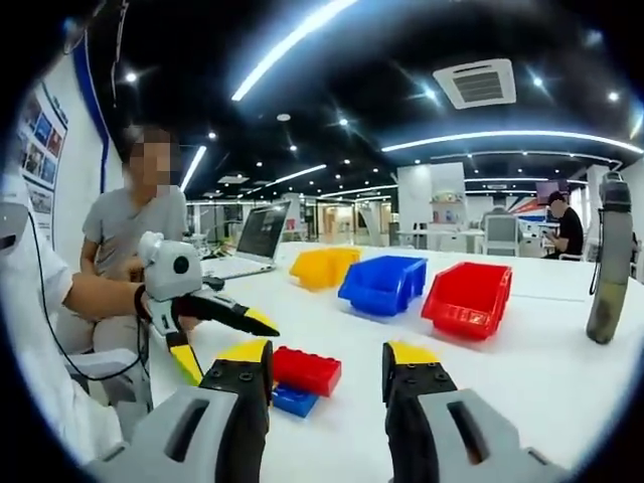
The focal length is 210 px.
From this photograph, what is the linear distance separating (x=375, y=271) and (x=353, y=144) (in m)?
4.198

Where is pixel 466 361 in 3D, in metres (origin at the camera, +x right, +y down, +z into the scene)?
(0.162, 0.137, 0.178)

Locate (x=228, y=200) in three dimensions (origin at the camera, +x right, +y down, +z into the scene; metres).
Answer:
(-2.698, -1.181, 5.307)

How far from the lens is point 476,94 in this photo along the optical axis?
154.6 cm

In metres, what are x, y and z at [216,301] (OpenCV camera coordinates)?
(-0.140, 0.074, 0.237)

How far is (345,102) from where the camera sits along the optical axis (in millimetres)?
2584

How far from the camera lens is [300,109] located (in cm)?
276.7

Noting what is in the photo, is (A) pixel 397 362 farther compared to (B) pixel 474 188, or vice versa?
(B) pixel 474 188

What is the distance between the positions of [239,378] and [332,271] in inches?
17.95

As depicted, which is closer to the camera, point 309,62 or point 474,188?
point 309,62

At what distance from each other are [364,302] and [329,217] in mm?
4808

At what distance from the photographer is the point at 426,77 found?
1.781 m

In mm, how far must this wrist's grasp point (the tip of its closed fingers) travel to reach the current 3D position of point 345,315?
234

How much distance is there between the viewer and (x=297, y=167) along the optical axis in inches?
195.82

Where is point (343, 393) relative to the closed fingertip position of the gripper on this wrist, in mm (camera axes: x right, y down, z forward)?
(5, 88, 37)

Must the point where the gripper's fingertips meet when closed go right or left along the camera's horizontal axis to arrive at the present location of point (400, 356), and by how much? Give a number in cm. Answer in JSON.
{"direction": "right", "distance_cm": 2.3}

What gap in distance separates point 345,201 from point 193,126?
12.279ft

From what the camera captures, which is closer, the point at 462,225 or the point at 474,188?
the point at 462,225

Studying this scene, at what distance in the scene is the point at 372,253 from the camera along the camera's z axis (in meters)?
1.077

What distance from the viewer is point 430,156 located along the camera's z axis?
14.302 feet

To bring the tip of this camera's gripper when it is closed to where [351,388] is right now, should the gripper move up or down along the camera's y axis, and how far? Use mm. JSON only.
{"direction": "down", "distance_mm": 87}

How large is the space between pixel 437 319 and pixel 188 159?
17.702 ft

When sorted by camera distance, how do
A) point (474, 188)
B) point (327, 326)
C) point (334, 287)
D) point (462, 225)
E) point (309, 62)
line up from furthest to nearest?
point (474, 188) > point (462, 225) > point (309, 62) > point (334, 287) > point (327, 326)

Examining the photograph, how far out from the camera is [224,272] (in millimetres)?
640

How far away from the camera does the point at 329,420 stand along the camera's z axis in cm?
13.1

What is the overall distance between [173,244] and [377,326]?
30.9 cm

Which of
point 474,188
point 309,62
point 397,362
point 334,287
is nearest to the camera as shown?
point 397,362
